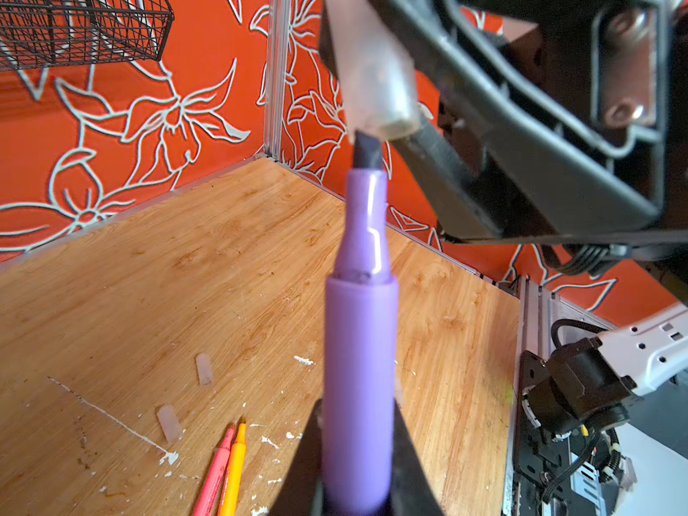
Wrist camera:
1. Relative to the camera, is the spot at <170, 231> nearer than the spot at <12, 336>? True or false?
false
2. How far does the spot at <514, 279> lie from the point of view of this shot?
about 27.2 inches
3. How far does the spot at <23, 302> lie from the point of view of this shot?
about 15.5 inches
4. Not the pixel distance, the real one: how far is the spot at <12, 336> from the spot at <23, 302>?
about 2.0 inches
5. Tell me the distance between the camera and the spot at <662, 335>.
about 12.3 inches
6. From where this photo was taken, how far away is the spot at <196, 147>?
about 25.1 inches
